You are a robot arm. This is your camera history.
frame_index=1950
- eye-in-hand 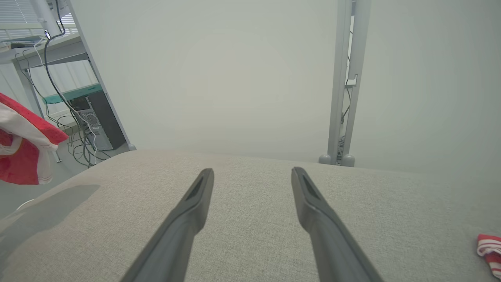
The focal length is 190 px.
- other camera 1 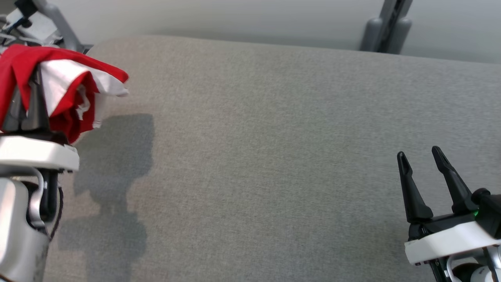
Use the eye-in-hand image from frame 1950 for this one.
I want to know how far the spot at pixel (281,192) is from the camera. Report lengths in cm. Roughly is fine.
33

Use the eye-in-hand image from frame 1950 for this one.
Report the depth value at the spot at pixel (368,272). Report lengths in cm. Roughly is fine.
6

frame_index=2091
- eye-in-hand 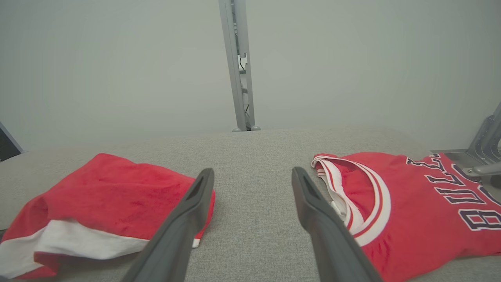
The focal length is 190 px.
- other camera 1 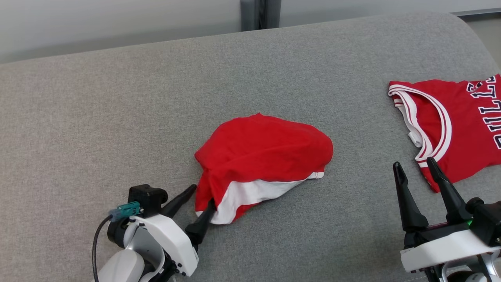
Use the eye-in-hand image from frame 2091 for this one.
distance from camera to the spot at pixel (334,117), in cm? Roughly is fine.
73

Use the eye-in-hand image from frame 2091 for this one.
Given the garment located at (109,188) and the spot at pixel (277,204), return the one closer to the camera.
garment located at (109,188)

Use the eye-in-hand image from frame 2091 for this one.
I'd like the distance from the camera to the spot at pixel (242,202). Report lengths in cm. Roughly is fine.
26

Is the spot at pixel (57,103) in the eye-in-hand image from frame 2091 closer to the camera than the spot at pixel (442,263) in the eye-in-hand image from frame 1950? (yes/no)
no

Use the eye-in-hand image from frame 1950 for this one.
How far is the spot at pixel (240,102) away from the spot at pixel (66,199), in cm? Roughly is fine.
54

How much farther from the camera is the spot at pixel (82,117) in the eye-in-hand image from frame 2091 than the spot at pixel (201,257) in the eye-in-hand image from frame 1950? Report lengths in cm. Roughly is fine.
49

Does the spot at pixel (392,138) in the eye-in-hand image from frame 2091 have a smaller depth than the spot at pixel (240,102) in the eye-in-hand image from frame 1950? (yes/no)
yes

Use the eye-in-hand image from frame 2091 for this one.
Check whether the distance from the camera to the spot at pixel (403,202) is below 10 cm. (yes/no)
no

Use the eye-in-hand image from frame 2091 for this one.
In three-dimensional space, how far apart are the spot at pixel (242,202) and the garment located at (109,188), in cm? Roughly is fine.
15

